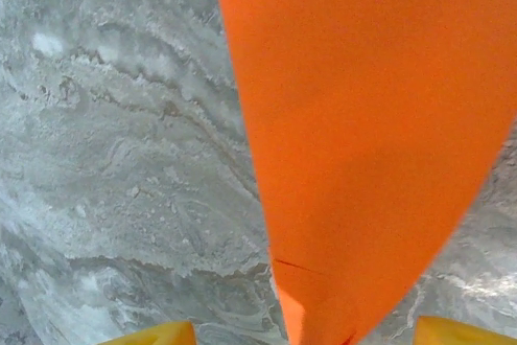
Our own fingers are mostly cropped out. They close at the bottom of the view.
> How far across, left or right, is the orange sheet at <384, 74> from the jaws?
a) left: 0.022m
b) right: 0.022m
b
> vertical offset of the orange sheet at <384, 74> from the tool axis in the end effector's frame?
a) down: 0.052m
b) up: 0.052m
b
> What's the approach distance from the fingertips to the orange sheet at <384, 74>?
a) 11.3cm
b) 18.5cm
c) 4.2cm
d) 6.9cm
c
